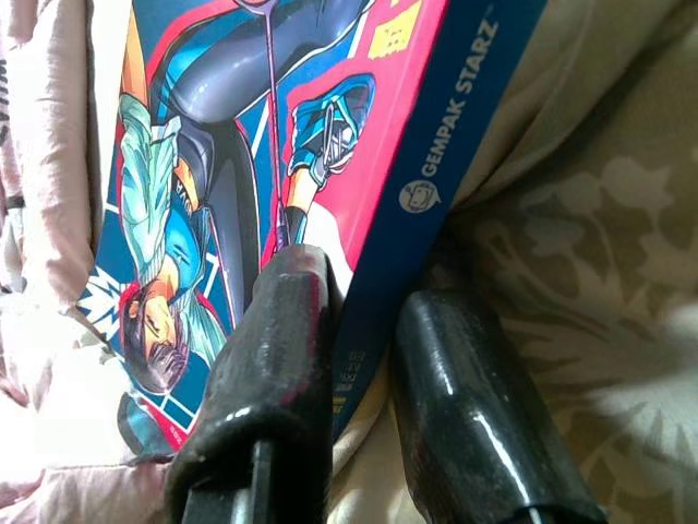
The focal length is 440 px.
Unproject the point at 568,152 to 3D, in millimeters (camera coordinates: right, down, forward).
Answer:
(41, -19, 78)

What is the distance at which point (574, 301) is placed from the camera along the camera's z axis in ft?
0.257

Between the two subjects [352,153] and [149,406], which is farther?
[149,406]

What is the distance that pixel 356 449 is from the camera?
0.102m

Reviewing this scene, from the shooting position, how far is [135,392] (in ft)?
0.682

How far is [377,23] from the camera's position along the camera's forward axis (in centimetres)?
7.6

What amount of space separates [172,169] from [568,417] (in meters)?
0.158

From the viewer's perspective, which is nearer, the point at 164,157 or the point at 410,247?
the point at 410,247

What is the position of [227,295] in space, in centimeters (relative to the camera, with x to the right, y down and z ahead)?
(-4.1, 1.3, 15.1)

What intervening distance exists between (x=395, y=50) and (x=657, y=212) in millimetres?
49

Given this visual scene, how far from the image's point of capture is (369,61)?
0.080 metres

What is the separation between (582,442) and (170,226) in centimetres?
16.0

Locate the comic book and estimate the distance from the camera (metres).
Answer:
[295,164], 0.114 metres

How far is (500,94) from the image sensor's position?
6.1cm

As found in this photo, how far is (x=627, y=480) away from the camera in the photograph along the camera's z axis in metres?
0.075

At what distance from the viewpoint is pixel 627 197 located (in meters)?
0.069

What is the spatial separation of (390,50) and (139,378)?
20.0 cm

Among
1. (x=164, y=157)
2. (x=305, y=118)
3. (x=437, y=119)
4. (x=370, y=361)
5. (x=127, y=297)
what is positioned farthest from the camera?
(x=127, y=297)
